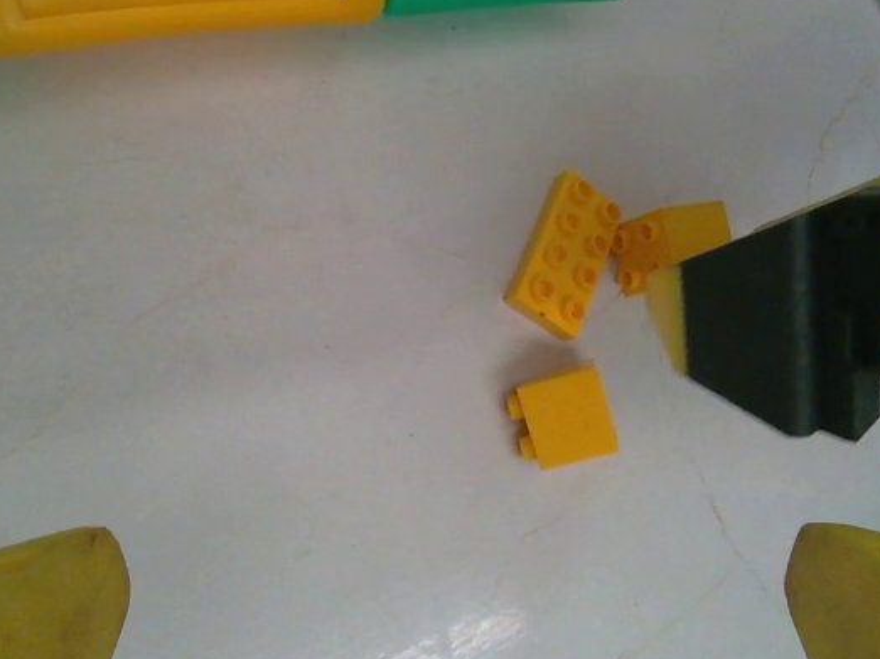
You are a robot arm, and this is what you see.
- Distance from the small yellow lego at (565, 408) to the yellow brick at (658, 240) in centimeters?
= 8.1
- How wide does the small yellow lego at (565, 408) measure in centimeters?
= 3.1
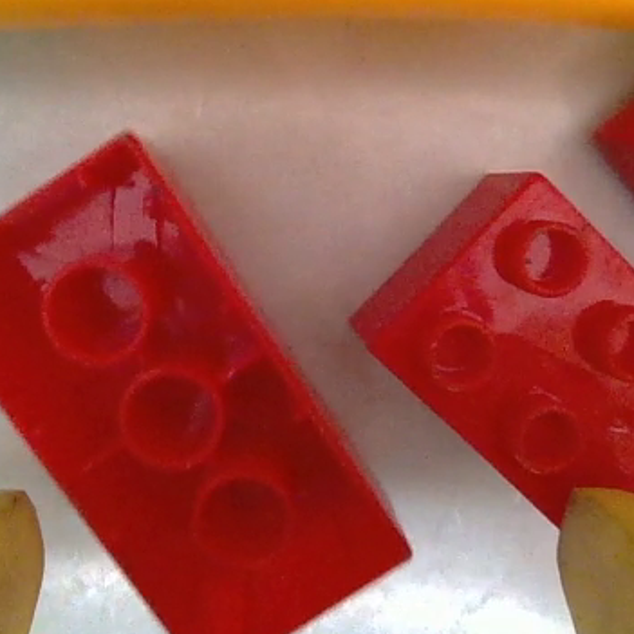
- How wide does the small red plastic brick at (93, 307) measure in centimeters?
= 3.2
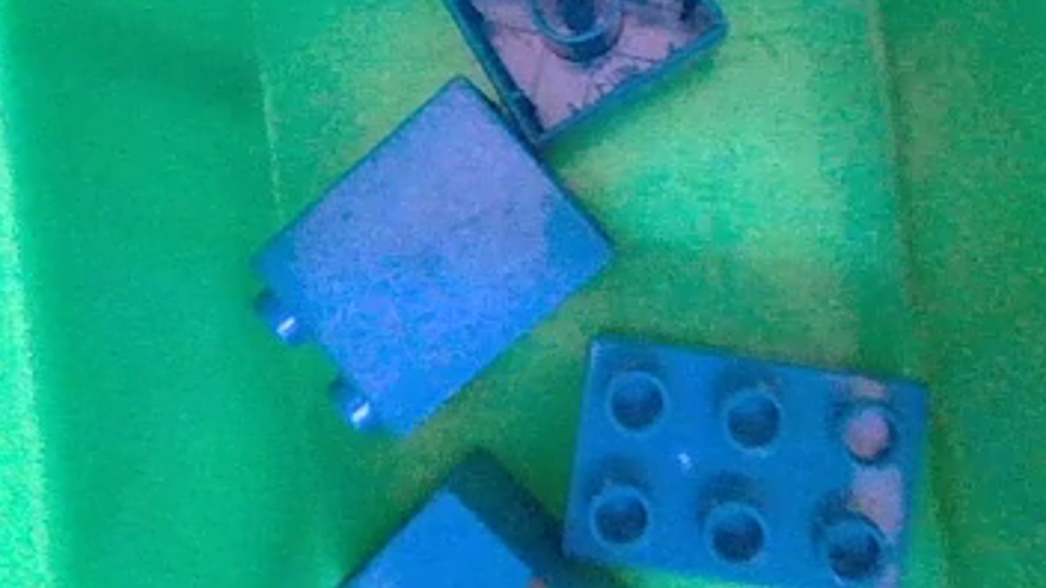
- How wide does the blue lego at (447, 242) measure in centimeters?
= 3.8
